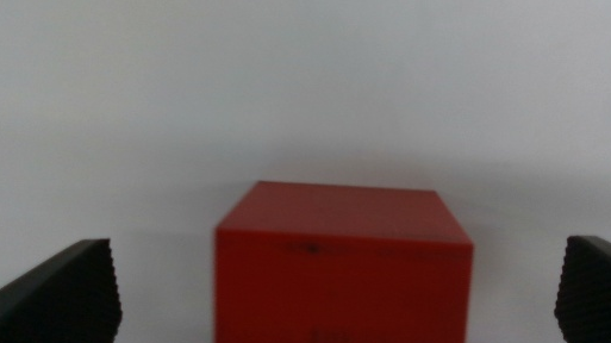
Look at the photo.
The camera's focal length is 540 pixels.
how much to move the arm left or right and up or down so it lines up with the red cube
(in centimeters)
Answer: Left: 0.1 cm, up: 1.0 cm.
